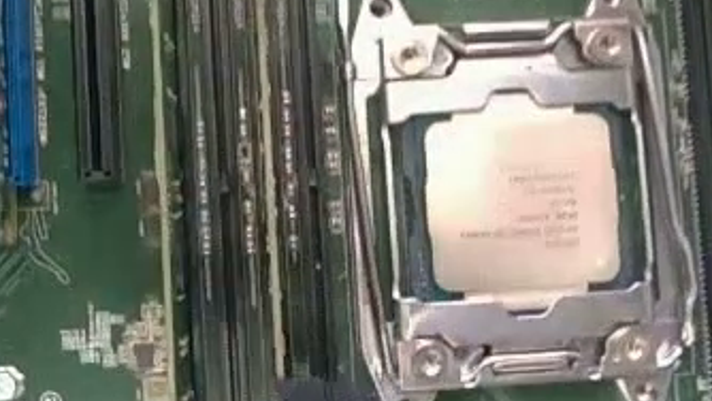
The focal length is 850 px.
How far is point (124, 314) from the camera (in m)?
0.197
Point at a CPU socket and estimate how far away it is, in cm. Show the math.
Pixel: (516, 220)
Endpoints: (504, 21), (530, 383)
Size in pixels = √((530 − 504)² + (383 − 21)²) = 363 px
True size ≈ 8.3 cm
Depth = focal length × true size / size in pixels = 850 × 8.3 / 363 = 19.4 cm
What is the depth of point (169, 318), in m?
0.175
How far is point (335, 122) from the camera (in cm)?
19.9
